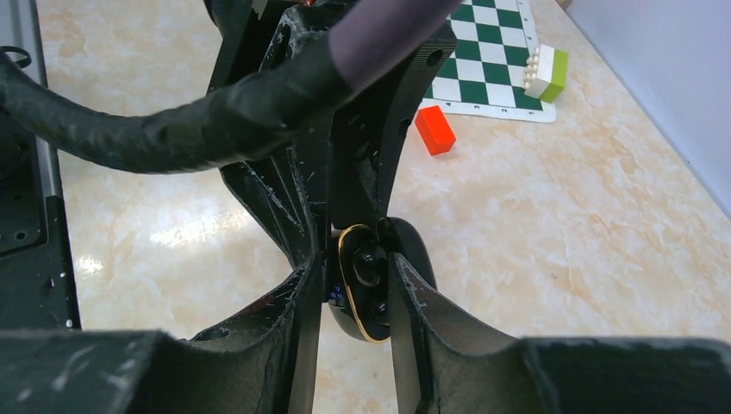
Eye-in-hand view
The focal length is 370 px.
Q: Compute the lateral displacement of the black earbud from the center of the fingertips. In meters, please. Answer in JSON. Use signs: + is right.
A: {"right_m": 0.005}
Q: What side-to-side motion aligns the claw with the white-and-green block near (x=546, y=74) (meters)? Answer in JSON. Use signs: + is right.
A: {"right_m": 0.234}
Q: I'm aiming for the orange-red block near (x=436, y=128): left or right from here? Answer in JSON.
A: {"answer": "right"}
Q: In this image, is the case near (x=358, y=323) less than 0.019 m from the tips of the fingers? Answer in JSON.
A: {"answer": false}
